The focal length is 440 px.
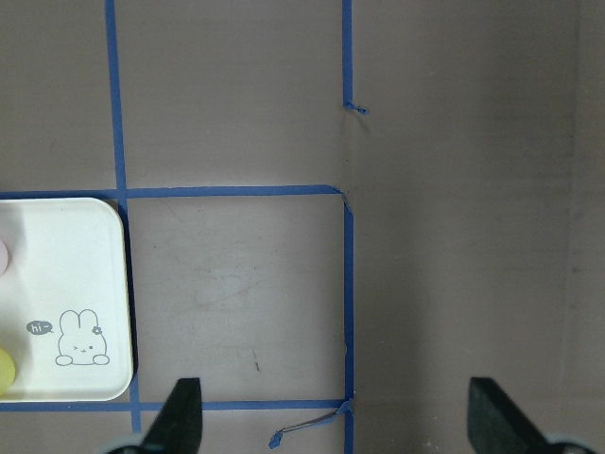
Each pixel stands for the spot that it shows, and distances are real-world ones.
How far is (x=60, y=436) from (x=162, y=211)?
0.934 ft

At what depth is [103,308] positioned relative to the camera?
0.475m

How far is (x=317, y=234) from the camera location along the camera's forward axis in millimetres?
468

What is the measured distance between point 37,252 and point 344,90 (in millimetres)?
368

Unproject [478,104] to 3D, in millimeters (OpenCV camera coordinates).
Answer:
(180, -128, 453)

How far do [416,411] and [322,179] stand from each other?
0.919ft

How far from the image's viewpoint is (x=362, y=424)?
493 millimetres

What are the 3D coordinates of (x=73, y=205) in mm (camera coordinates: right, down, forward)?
(-244, -24, 462)

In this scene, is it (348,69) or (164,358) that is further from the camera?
(164,358)

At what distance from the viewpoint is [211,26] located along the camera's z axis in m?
0.443

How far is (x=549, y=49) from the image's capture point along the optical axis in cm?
44.7

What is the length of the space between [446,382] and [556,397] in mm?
126

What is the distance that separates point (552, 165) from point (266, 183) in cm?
30.2

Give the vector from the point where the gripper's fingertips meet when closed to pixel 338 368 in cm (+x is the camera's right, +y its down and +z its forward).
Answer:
(2.5, 9.7, 32.5)

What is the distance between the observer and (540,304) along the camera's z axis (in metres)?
0.478

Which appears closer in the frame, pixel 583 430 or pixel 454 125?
pixel 454 125

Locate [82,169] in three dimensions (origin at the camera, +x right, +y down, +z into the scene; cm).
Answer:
(-23.3, -6.2, 46.0)

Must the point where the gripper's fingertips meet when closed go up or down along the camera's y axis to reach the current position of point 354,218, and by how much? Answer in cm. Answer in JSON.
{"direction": "up", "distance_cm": 6.8}

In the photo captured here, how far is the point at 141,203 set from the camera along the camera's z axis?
1.524 feet

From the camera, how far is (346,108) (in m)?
0.453

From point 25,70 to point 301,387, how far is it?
443 mm

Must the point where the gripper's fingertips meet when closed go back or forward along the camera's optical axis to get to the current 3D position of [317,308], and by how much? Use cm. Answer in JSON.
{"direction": "forward", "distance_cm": 31.8}

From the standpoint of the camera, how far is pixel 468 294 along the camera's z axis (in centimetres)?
47.6

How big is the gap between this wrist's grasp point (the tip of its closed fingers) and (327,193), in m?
0.318

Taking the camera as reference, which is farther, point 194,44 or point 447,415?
point 447,415
